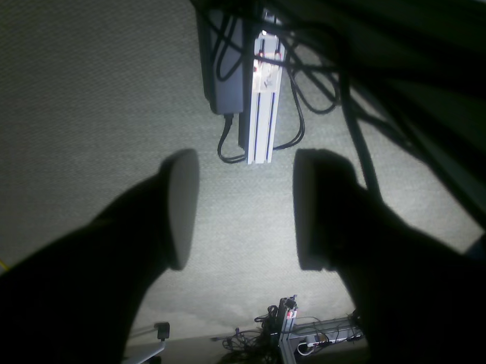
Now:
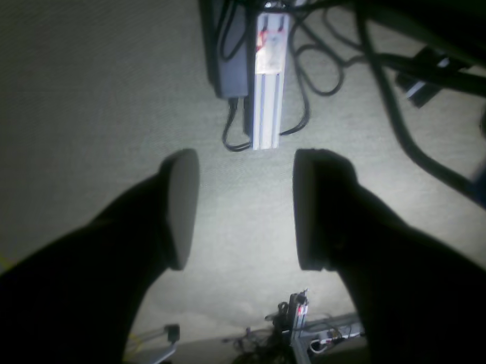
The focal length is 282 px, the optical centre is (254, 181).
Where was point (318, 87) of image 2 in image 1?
[313, 105]
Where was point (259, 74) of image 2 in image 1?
[255, 93]
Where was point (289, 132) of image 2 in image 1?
[283, 146]
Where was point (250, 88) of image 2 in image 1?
[246, 105]
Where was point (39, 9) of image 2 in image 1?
[37, 21]
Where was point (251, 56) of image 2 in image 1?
[248, 76]
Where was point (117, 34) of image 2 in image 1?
[115, 48]
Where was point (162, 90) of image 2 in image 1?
[158, 103]
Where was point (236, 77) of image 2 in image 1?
[232, 95]
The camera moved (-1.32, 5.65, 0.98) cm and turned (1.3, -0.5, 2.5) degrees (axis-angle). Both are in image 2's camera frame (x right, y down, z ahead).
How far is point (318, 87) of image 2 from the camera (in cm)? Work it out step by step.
In image 1: (313, 105)
Lens distortion: small
Without the rotation = (313, 105) rotated by (-1.3, 0.5, -2.5) degrees = (312, 109)
Disparity in y = 109 - 87 = 22 px
Pixels from centre = 109 - 181 = -72 px
Depth = (focal length * move down - pixels from centre * move ahead) / disparity = (282 * 5.65 - (-72) * 0.98) / 22 = (1593.3 - (-70.56)) / 22 = 1663.86 / 22 = 75.6 cm
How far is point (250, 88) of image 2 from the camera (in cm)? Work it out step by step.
In image 1: (246, 105)
Lens distortion: small
Without the rotation = (246, 105) rotated by (-1.3, 0.5, -2.5) degrees = (245, 112)
Disparity in y = 112 - 88 = 24 px
Pixels from centre = 112 - 181 = -69 px
Depth = (focal length * move down - pixels from centre * move ahead) / disparity = (282 * 5.65 - (-69) * 0.98) / 24 = (1593.3 - (-67.62)) / 24 = 1660.92 / 24 = 69.2 cm
